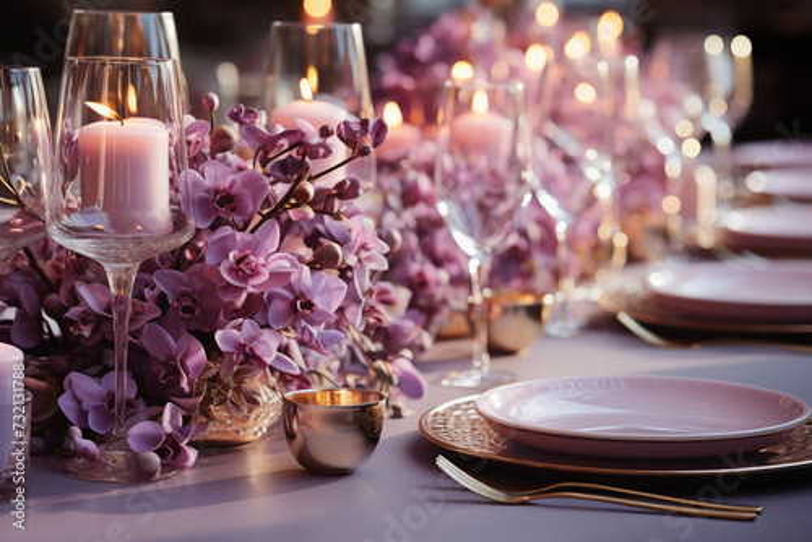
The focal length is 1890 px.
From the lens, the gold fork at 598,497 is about 104.4 cm away.
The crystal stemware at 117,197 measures 7.6 cm across.
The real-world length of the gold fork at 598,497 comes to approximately 18.0 cm.
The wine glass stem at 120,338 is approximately 0.8 cm in width.
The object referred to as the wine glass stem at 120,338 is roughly 10.1 cm long.
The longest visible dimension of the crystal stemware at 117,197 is 23.8 cm.
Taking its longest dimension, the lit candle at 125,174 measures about 7.2 cm.
